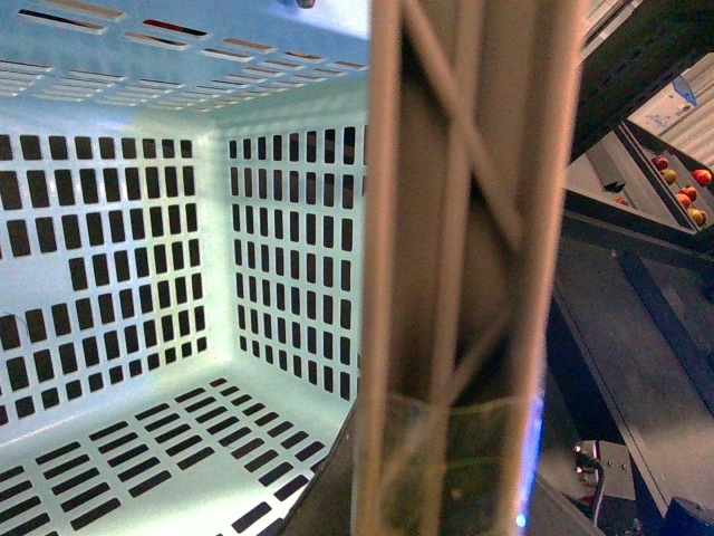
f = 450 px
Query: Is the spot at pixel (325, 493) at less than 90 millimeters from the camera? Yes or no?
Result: yes
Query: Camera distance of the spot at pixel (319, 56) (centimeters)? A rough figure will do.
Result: 18 centimeters
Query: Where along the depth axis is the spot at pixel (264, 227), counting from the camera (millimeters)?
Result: 319 millimeters
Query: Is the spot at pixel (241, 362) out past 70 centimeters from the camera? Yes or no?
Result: no
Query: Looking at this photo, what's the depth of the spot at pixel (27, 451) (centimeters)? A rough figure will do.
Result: 28 centimeters
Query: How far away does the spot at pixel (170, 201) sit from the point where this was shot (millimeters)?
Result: 312 millimeters
